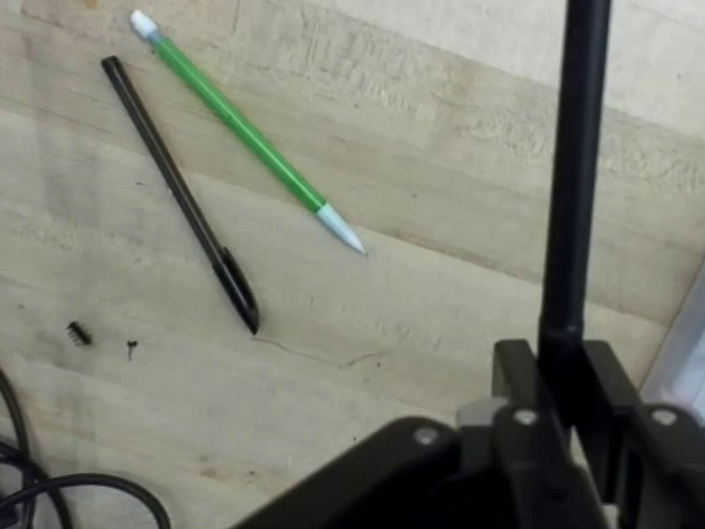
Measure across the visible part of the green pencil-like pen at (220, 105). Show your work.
True span ≈ 14.8 cm
Endpoints: (132, 14), (364, 254)
Apparent span = sqrt((364 - 132)^2 + (254 - 14)^2) = 334 px
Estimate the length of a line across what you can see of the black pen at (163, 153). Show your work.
True span ≈ 14.4 cm
Endpoints: (110, 56), (258, 326)
Apparent span = sqrt((258 - 110)^2 + (326 - 56)^2) = 308 px
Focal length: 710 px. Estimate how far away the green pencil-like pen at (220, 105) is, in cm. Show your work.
Distance from the camera = focal length * true span / apparent span = 710 * 14.8 / 334 = 31.5 cm
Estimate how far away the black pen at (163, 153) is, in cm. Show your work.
Distance from the camera = focal length * true span / apparent span = 710 * 14.4 / 308 = 33.2 cm
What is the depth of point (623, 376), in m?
0.15
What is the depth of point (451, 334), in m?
0.38
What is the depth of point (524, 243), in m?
0.35
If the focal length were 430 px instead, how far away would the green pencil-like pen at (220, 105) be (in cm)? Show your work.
Distance from the camera = focal length * true span / apparent span = 430 * 14.8 / 334 = 19.1 cm
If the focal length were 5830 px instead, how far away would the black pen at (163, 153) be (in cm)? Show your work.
Distance from the camera = focal length * true span / apparent span = 5830 * 14.4 / 308 = 272.6 cm
